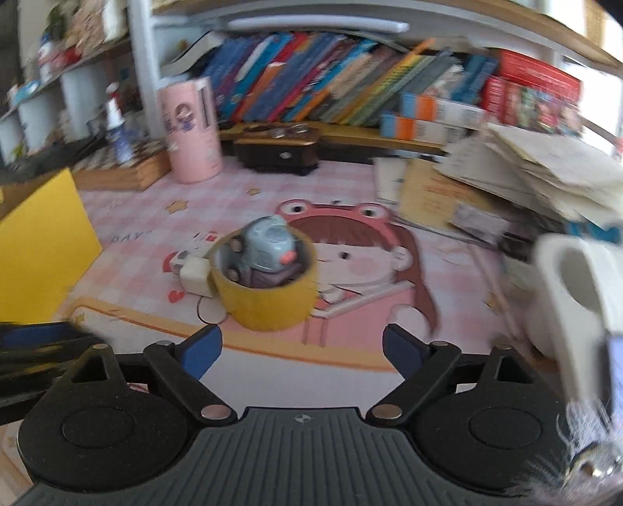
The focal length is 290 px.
| the tape roll located at [269, 296] camera depth | 0.196 m |
| pixel [456, 300] or pixel [86, 223] farther away | Pixel [86, 223] |
| range to pixel [363, 120] | 0.482 m |
| pixel [435, 173] ↔ the tape roll located at [269, 296] distance | 0.329 m |
